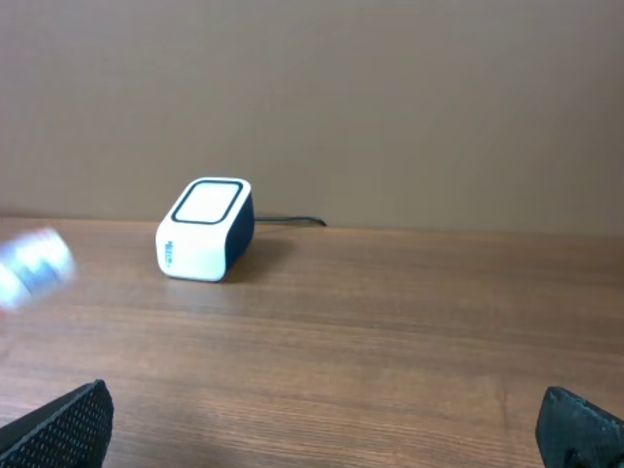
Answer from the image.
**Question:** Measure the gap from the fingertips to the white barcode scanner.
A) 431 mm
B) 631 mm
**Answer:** A) 431 mm

